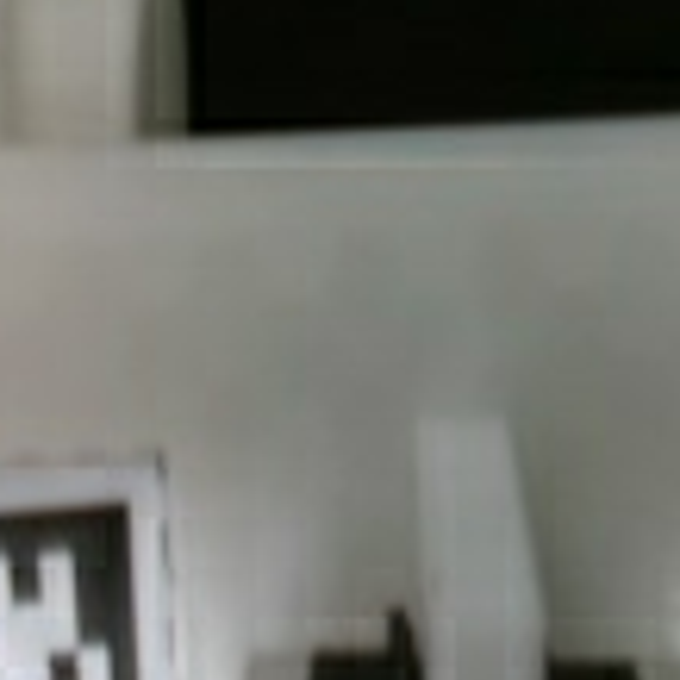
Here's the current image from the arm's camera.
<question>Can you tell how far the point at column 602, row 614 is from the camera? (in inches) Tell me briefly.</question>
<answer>The camera is 3.2 inches from the point at column 602, row 614.</answer>
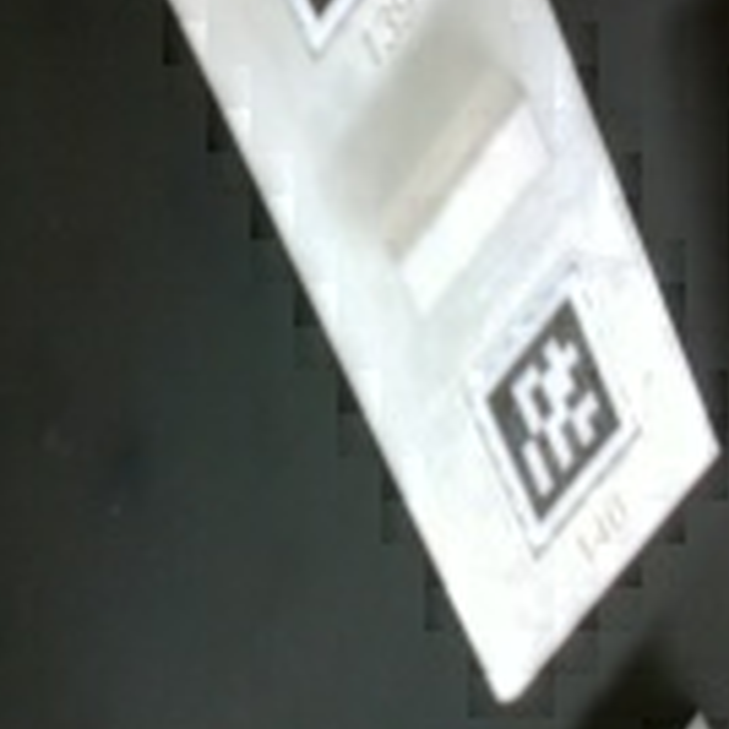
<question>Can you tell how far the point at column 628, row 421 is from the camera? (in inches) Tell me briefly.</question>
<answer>The camera is 7.0 inches from the point at column 628, row 421.</answer>
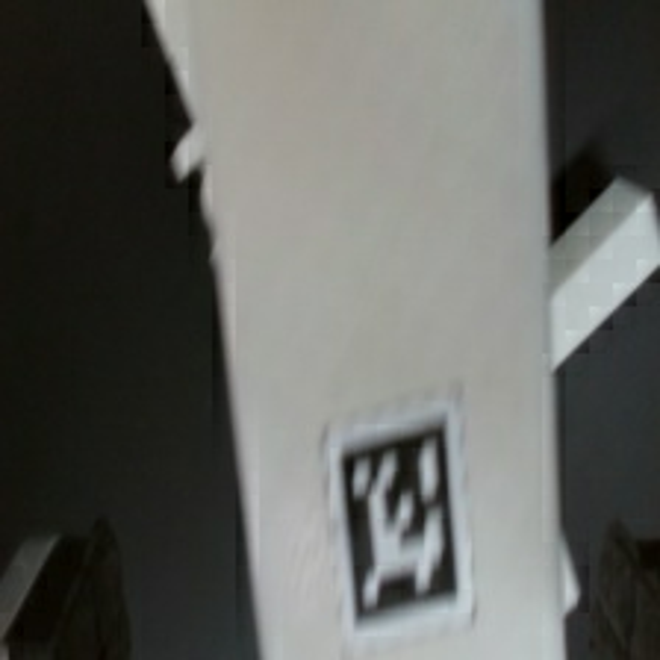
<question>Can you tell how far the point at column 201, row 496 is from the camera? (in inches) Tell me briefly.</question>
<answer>The camera is 11.2 inches from the point at column 201, row 496.</answer>
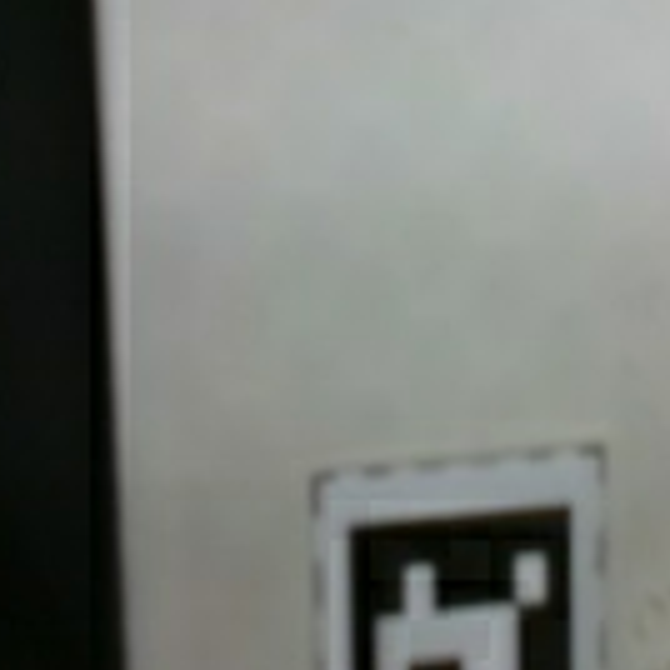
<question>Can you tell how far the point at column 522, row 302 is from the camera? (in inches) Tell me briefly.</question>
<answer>The camera is 2.7 inches from the point at column 522, row 302.</answer>
